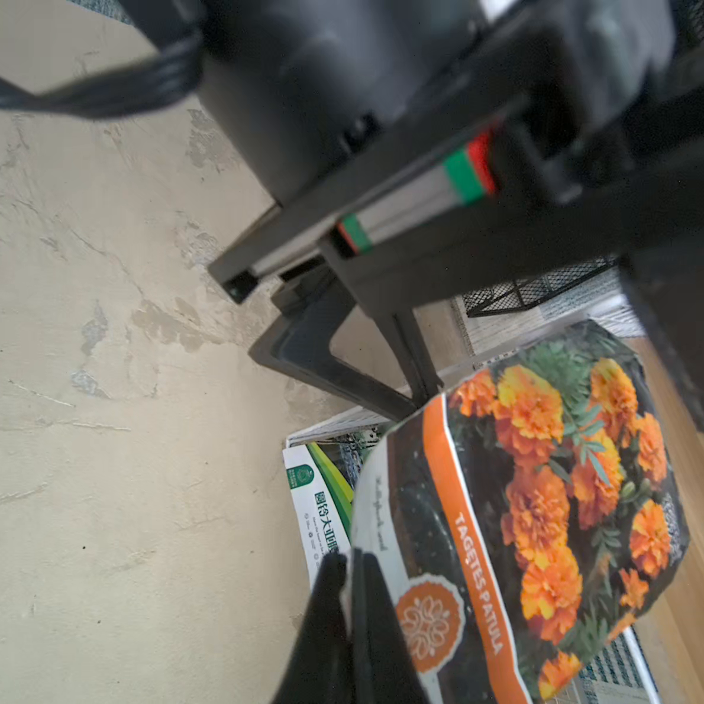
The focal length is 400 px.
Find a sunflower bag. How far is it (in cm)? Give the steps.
Pixel: (519, 521)
Edges: (461, 383), (595, 655)
Apparent size = √((595 - 461)² + (655 - 383)²) = 303 px
Real size ≈ 10.0 cm
Distance from the camera = focal length · real size / apparent size = 400 · 10.0 / 303 = 13.2 cm
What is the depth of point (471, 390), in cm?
12.7
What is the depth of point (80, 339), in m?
0.299
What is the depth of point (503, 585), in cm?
12.3
